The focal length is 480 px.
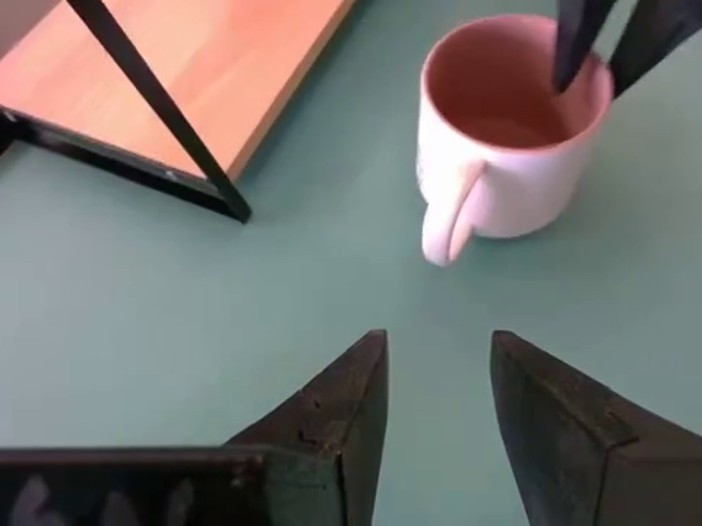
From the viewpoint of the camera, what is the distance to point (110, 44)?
18.7 cm

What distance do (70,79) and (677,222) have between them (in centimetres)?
39.1

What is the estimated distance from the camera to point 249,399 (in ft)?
0.874

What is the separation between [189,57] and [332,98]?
98 millimetres

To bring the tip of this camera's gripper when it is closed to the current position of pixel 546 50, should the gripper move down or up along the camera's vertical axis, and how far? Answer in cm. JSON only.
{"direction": "up", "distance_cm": 13.3}

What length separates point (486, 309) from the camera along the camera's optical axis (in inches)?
10.60

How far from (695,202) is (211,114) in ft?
0.996

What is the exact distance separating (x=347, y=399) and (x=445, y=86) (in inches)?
9.03

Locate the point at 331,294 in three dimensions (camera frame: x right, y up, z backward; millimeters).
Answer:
(-11, -19, -286)

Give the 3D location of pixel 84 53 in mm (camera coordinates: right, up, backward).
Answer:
(-172, 136, -324)

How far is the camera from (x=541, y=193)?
232 mm

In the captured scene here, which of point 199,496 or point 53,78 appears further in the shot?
point 53,78

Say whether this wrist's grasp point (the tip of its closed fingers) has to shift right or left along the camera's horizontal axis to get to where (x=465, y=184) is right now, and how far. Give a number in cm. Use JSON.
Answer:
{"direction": "right", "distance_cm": 3.2}

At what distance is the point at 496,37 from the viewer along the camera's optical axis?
0.245 meters

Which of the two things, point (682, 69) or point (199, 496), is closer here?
point (199, 496)

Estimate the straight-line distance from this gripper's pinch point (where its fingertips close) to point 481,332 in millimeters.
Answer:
166

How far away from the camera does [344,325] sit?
0.277 metres

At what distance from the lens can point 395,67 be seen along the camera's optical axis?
1.165 ft

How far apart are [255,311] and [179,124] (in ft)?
0.367

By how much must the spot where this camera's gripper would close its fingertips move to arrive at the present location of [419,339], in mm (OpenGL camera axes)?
(18, -24, -160)

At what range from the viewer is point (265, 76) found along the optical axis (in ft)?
0.977

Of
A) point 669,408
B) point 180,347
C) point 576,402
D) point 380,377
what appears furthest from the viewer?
point 180,347

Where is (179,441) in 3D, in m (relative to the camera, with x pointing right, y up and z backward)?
(-0.092, -0.096, -0.262)

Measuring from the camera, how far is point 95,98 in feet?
1.005

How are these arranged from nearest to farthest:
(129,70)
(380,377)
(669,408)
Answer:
(380,377)
(129,70)
(669,408)

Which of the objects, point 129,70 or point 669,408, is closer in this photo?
point 129,70

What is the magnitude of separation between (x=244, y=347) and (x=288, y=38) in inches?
7.71
